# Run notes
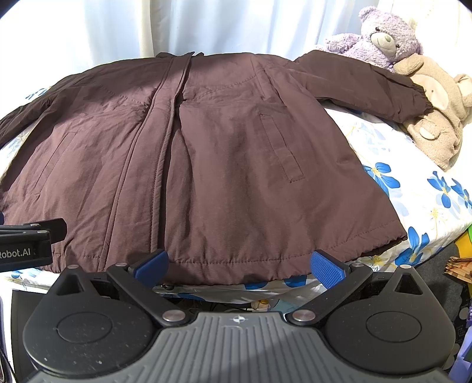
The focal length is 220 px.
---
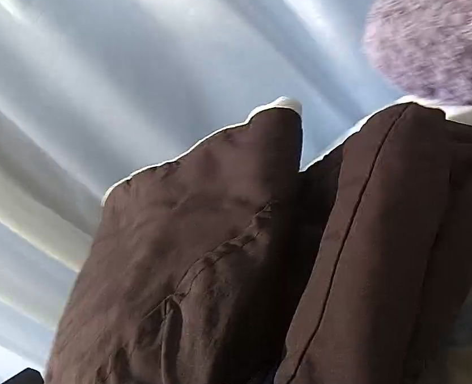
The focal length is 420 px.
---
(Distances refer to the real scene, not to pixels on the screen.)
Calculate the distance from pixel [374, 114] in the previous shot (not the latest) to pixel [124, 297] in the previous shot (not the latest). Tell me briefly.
Somewhere around 50 cm.
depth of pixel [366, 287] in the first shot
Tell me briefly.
7 cm.
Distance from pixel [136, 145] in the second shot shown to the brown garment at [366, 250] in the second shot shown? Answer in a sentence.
It comes to 51 cm.
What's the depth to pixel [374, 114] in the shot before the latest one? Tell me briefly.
Estimated at 37 cm.
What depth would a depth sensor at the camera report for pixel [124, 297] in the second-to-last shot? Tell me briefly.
Roughly 7 cm from the viewpoint.
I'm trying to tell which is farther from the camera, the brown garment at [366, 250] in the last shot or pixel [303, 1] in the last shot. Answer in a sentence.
Pixel [303, 1] in the last shot is more distant.
